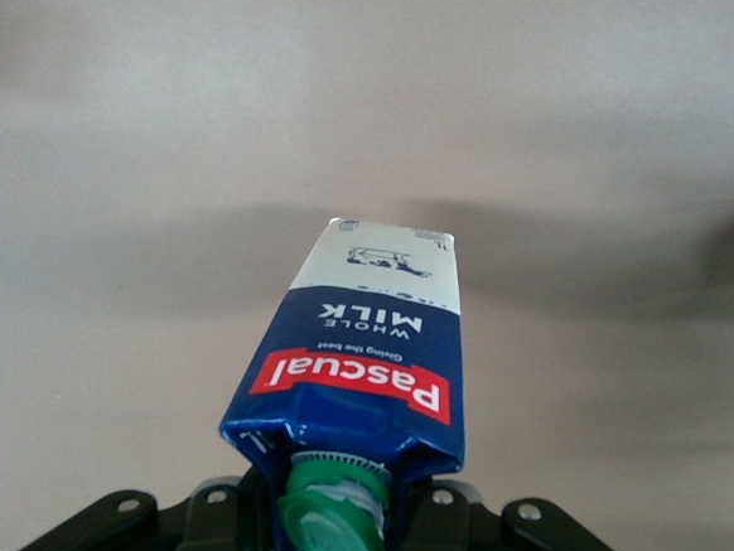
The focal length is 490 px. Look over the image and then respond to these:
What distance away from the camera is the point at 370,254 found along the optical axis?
200mm

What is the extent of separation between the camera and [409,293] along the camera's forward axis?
0.173 metres

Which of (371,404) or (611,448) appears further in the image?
(611,448)

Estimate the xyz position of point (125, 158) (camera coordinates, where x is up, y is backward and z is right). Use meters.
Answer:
(0.100, -0.423, -0.206)

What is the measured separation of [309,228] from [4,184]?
0.273 meters

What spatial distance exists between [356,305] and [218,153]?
30.3 cm

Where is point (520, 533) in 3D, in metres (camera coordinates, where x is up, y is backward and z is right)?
(-0.055, -0.101, 0.033)

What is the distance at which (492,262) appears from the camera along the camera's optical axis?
1.418 ft

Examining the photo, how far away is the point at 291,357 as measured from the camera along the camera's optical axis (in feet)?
0.451

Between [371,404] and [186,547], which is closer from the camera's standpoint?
[186,547]

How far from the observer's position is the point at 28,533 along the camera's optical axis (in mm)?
581

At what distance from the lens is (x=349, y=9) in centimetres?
37.4

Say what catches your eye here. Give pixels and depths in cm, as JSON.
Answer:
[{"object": "carton", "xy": [367, 348], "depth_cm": 14.1}, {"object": "green cap", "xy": [337, 531], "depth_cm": 10.9}]

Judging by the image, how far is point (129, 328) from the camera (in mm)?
478

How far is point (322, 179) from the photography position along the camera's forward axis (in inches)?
16.45

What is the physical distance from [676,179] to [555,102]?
12.2 centimetres

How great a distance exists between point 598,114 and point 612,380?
9.75 inches

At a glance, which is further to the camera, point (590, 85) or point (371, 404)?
point (590, 85)
